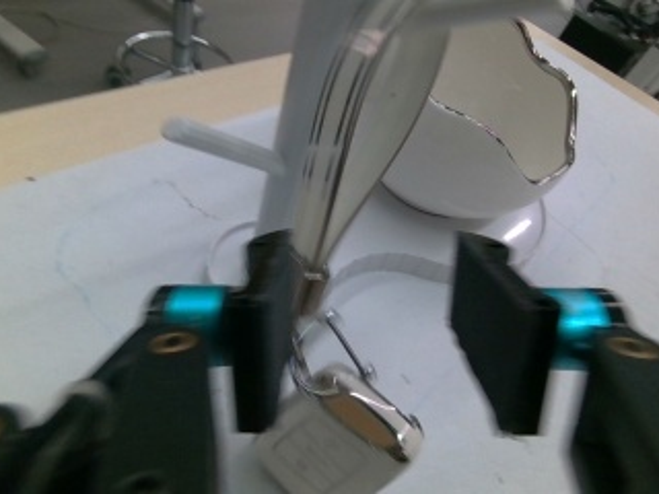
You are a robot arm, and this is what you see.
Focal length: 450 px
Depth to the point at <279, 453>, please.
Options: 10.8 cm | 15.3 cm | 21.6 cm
15.3 cm
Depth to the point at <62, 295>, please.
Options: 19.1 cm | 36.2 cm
19.1 cm
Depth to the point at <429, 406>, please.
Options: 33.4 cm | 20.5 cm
20.5 cm
